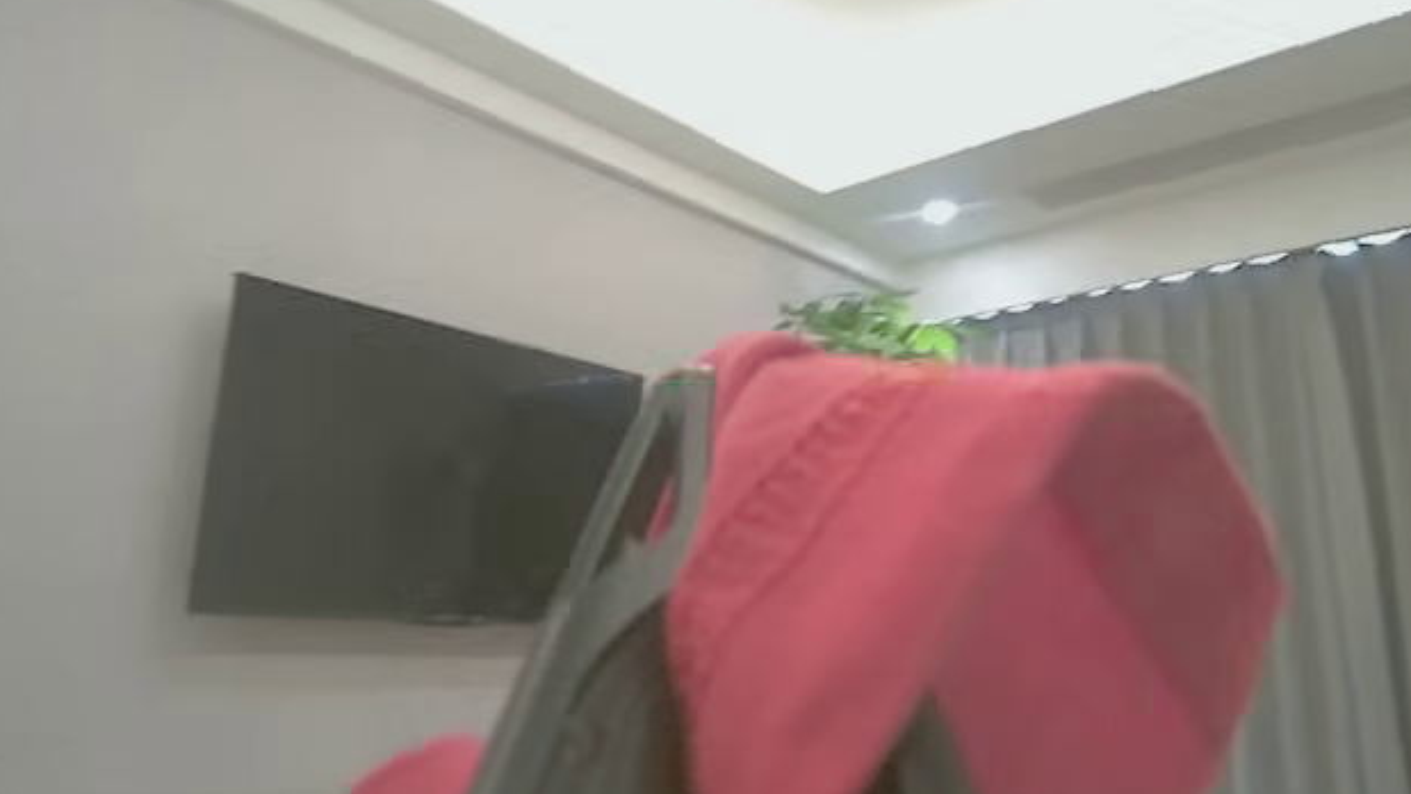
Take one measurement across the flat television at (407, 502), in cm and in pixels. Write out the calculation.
Real span ~ 70.6 cm
Endpoints: (387, 621), (439, 325)
Apparent span = sqrt((439 - 387)**2 + (621 - 325)**2) = 301 px
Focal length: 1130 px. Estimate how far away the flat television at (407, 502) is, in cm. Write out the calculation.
Distance from the camera = focal length * real span / apparent span = 1130 * 70.6 / 301 = 265.0 cm
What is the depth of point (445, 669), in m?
2.730
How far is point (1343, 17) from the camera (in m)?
2.961
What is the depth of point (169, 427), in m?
2.338
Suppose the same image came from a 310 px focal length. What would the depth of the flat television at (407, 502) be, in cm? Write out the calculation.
Distance from the camera = focal length * real span / apparent span = 310 * 70.6 / 301 = 72.7 cm
